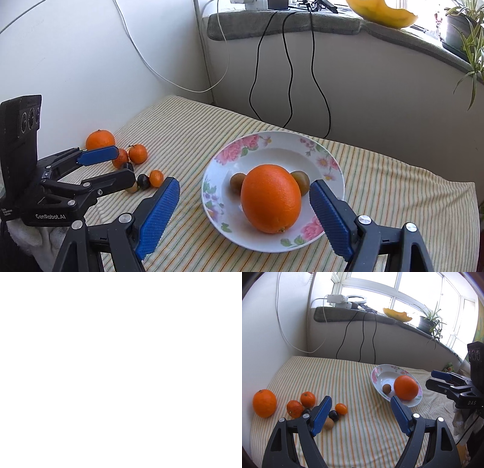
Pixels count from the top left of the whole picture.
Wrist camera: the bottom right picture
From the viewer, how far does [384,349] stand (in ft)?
1.685

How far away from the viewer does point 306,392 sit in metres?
0.180

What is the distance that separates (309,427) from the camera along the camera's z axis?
0.059 metres

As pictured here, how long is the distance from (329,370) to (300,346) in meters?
0.256

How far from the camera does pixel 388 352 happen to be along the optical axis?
0.529 m

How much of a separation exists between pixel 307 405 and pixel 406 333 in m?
0.561

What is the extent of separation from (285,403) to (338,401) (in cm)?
14.2

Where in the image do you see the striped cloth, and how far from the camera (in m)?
(355, 437), 0.148 m

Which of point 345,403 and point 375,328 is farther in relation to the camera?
point 375,328

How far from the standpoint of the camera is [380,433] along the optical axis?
6.43 inches

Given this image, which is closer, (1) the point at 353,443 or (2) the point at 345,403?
(1) the point at 353,443

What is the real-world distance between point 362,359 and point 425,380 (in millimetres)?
362

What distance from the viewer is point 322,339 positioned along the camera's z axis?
0.438 meters

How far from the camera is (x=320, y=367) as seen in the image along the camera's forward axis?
292mm

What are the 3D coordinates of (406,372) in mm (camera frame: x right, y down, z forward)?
(171, -1, 318)

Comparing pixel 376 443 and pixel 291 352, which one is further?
pixel 291 352

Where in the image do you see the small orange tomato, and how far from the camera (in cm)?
(341, 408), 18.2 cm

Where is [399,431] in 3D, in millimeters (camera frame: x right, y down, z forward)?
(88, 136, 169)

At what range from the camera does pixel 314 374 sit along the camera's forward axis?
0.262 meters
